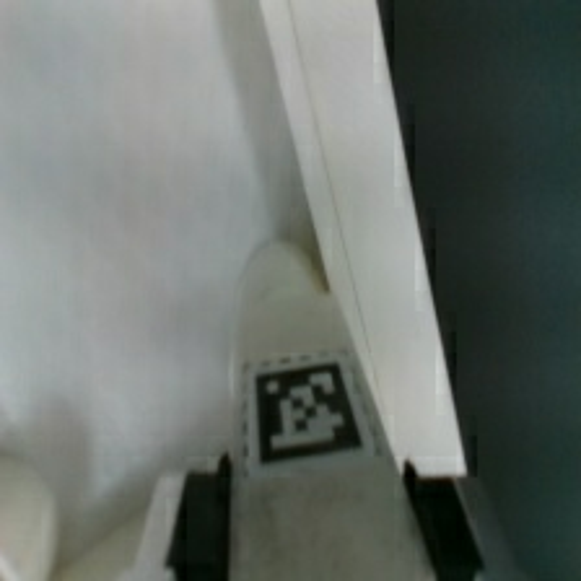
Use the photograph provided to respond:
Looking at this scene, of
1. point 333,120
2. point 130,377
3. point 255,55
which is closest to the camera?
point 333,120

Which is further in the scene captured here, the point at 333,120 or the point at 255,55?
the point at 255,55

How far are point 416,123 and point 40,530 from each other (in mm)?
158

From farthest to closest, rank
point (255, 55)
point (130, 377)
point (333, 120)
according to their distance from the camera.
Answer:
point (130, 377) → point (255, 55) → point (333, 120)

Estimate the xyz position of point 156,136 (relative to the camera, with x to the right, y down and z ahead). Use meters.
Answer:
(-0.045, -0.028, 0.135)

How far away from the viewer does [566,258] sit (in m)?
0.150

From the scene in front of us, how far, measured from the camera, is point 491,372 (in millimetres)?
159

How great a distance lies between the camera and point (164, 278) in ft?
0.476

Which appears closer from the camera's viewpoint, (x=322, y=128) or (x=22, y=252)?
(x=322, y=128)

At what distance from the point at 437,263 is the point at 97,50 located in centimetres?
12.1

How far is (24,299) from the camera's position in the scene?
0.145 m

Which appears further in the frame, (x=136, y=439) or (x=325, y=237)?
(x=136, y=439)

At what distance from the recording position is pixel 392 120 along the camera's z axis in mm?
111

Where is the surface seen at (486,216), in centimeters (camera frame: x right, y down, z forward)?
(6.8, -1.4, 14.6)

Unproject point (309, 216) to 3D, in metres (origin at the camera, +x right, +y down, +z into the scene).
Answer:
(0.005, -0.014, 0.142)

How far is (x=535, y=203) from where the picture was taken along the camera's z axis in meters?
0.146

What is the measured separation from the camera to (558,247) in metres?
0.149

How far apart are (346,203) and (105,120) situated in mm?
80

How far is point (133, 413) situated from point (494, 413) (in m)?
0.140

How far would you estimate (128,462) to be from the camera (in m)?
0.160

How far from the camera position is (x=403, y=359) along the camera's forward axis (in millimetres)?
126

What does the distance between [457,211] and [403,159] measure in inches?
1.69

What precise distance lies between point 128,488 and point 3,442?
47mm
